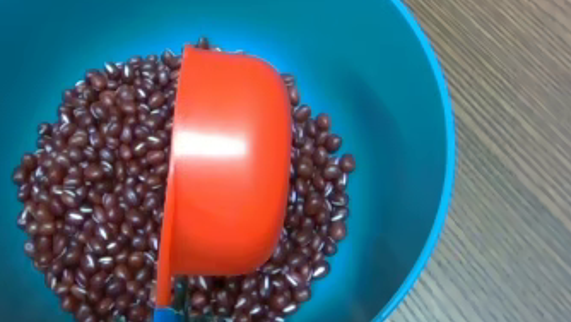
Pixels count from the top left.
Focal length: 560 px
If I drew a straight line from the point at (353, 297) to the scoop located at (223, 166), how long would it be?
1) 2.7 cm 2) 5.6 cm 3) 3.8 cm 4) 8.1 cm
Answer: 4
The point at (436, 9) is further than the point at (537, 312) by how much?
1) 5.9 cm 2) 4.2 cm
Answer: 1
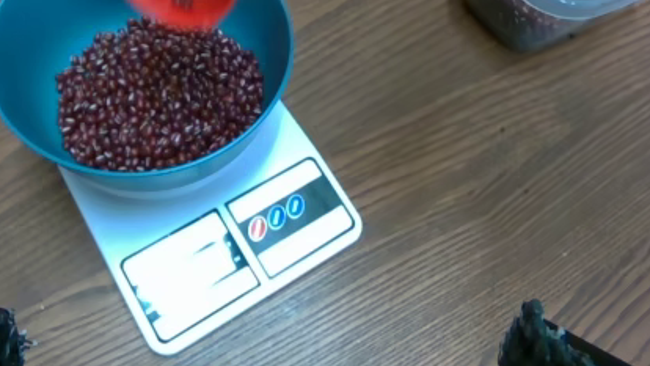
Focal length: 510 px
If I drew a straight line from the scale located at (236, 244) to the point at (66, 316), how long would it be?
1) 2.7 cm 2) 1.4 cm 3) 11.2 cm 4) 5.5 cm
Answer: 3
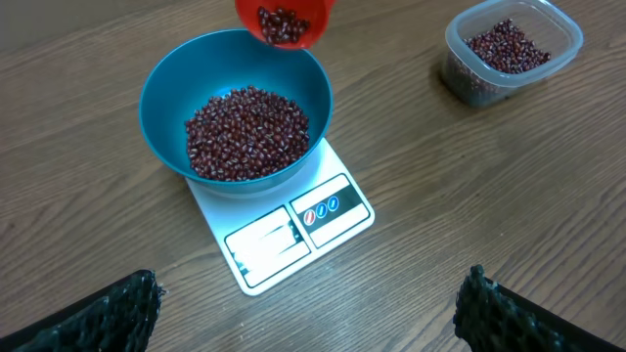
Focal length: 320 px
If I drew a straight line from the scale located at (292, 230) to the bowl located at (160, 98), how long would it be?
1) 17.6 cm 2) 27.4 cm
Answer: 1
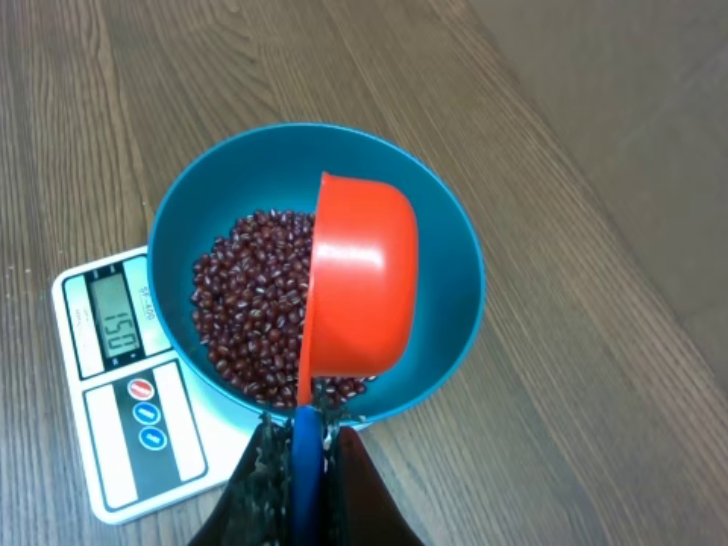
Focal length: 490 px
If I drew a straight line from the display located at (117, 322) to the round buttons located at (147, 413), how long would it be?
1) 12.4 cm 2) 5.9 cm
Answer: 2
